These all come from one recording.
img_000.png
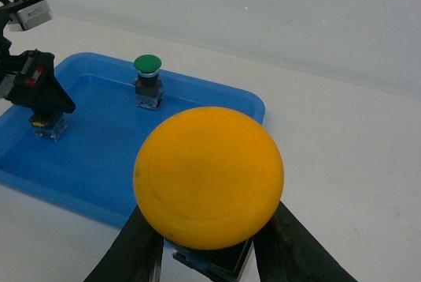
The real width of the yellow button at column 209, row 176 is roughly 3.6cm.
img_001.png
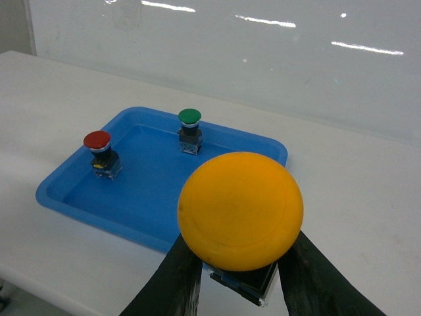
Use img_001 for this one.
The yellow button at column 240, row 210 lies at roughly 7.0cm from the camera.
